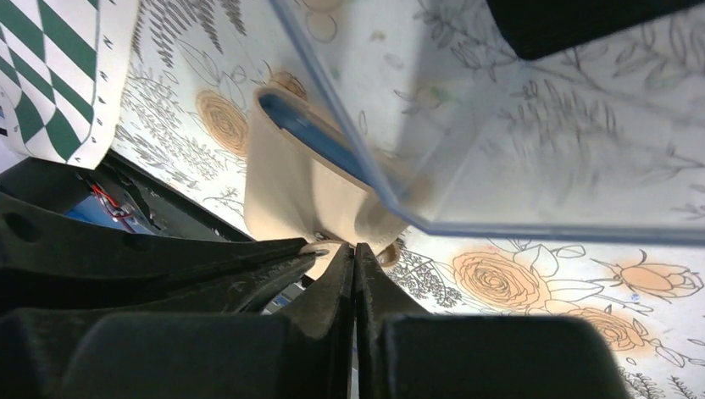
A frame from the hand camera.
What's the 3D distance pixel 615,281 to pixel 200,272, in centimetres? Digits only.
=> 13.7
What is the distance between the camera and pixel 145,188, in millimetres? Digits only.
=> 340
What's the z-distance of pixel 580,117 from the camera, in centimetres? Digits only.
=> 9.1
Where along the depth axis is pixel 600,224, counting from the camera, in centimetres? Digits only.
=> 10.8
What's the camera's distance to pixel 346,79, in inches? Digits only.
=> 4.9
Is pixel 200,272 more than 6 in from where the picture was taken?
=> No
